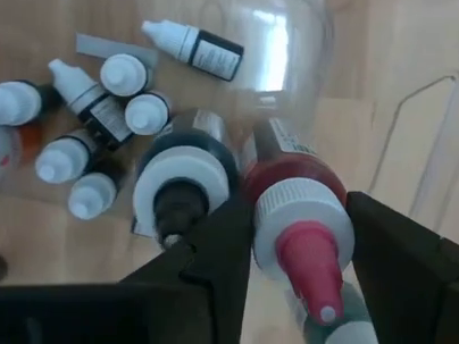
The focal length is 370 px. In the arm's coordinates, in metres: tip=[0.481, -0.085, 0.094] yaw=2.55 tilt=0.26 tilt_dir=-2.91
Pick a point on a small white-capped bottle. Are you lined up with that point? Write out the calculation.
Small white-capped bottle: at (124, 72)
Where the gripper would land: (299, 203)
Error right in the image ≈ -0.057 m
Error up in the image ≈ 0.039 m
Image right, in the arm's axes = (cos(yaw), sin(yaw)) = (cos(2.55), sin(2.55)) = (-0.830, 0.558)
Image up, in the arm's axes = (-sin(yaw), cos(yaw)) = (-0.558, -0.830)
Move = error right × image right + error up × image up = -0.057 × (-0.830, 0.558) + 0.039 × (-0.558, -0.830) = (0.026, -0.064) m
Goal = tip + move = (0.481, -0.085) + (0.026, -0.064) = (0.507, -0.149) m
Distance to move = √(0.026² + (-0.064)²) = 0.069 m
Lined up (within 0.02 m)? 0.069 ≥ 0.02, so no
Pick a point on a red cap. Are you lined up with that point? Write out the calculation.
Red cap: at (306, 248)
Where the gripper would land: (299, 203)
Error right in the image ≈ -0.005 m
Error up in the image ≈ -0.002 m
Image right, in the arm's axes = (cos(yaw), sin(yaw)) = (cos(2.55), sin(2.55)) = (-0.830, 0.558)
Image up, in the arm's axes = (-sin(yaw), cos(yaw)) = (-0.558, -0.830)
Move = error right × image right + error up × image up = -0.005 × (-0.830, 0.558) + (-0.002) × (-0.558, -0.830) = (0.005, -0.001) m
Goal = tip + move = (0.481, -0.085) + (0.005, -0.001) = (0.486, -0.086) m
Distance to move = √(0.005² + (-0.001)²) = 0.005 m
Lined up (within 0.02 m)? 0.005 < 0.02, so yes
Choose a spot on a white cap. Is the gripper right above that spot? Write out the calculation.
White cap: at (10, 103)
Where the gripper would land: (299, 203)
Error right in the image ≈ -0.101 m
Error up in the image ≈ 0.026 m
Image right, in the arm's axes = (cos(yaw), sin(yaw)) = (cos(2.55), sin(2.55)) = (-0.830, 0.558)
Image up, in the arm's axes = (-sin(yaw), cos(yaw)) = (-0.558, -0.830)
Move = error right × image right + error up × image up = -0.101 × (-0.830, 0.558) + 0.026 × (-0.558, -0.830) = (0.069, -0.078) m
Goal = tip + move = (0.481, -0.085) + (0.069, -0.078) = (0.550, -0.163) m
Distance to move = √(0.069² + (-0.078)²) = 0.104 m
Lined up (within 0.02 m)? 0.104 ≥ 0.02, so no
